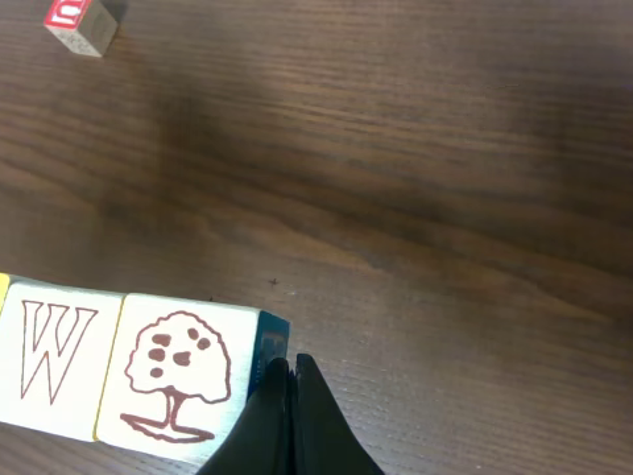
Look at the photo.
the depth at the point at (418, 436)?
Its depth is about 20.8 cm.
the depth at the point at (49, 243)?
Its depth is about 26.4 cm.
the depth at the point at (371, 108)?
Its depth is about 25.3 cm.
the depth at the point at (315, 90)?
Its depth is about 26.1 cm.
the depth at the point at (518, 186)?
Its depth is about 22.9 cm.
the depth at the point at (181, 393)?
Its depth is about 8.2 cm.
